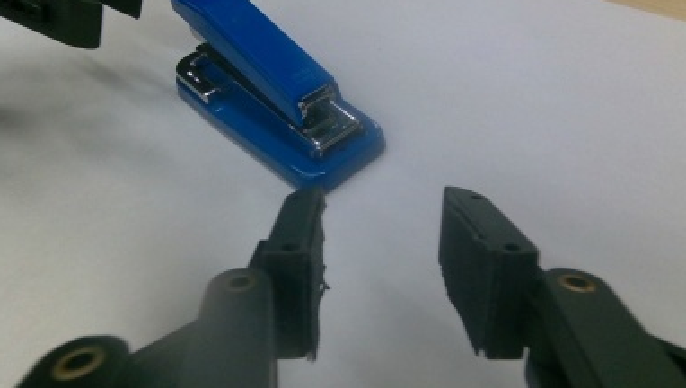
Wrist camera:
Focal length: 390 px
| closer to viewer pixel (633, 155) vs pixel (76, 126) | pixel (633, 155) |
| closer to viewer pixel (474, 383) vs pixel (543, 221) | pixel (474, 383) |
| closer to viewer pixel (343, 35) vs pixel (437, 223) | pixel (437, 223) |
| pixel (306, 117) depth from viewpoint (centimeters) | 17.1 |
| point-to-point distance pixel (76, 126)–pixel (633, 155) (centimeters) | 28.8 |
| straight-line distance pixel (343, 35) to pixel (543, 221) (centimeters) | 18.0 |
